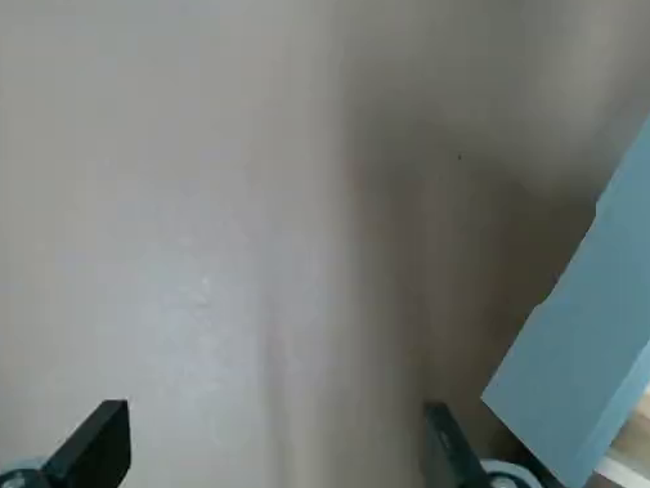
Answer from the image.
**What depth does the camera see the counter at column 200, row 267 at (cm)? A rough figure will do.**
61 cm

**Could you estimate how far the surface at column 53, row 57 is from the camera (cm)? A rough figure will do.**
58 cm

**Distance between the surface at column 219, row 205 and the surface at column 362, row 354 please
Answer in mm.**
259 mm

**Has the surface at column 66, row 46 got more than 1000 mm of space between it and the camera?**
No

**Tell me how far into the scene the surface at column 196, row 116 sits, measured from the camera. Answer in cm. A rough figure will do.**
60 cm

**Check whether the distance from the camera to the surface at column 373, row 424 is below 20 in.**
No

